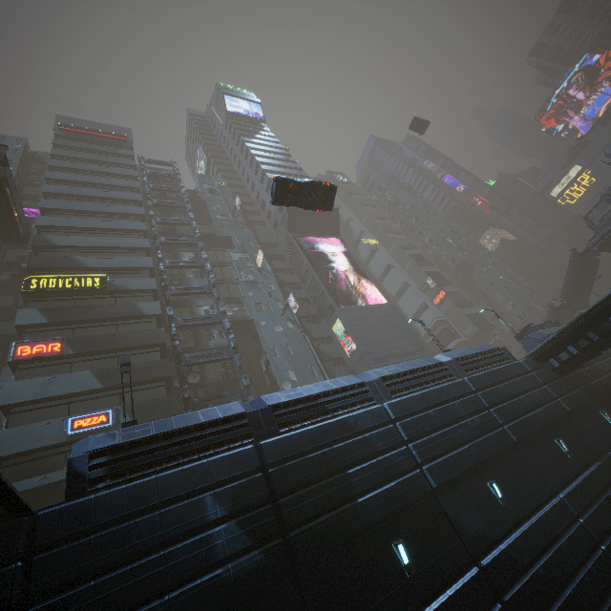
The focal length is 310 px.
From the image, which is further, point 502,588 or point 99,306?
point 99,306

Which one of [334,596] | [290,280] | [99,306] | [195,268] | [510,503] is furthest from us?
[290,280]

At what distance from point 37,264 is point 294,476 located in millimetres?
27062

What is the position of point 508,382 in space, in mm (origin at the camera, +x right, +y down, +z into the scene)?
(11735, 4446, 17672)

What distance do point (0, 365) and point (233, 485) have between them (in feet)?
73.6

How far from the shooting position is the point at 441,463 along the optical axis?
12.5m

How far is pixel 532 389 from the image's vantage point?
1808 cm

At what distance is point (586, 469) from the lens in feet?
50.4

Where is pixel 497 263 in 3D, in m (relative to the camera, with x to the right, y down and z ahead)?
(44.94, -9.93, 71.38)

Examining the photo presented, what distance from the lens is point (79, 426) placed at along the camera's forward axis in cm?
1756

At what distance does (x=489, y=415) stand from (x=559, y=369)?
8362 millimetres

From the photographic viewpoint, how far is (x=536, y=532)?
1166 centimetres

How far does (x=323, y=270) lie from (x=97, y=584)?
5273 cm

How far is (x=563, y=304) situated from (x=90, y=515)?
161ft

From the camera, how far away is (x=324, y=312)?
37344 mm

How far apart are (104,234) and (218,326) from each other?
47.1 ft

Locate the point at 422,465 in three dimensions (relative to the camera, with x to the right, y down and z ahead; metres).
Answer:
(4.73, 6.47, 12.36)

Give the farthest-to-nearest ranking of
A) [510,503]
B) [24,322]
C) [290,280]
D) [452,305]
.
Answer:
[452,305] > [290,280] > [24,322] > [510,503]

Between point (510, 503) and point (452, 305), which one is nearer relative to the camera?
point (510, 503)

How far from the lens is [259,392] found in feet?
103

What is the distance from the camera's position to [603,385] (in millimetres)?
20875

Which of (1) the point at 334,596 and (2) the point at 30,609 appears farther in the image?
(1) the point at 334,596

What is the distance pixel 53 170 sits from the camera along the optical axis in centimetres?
3459
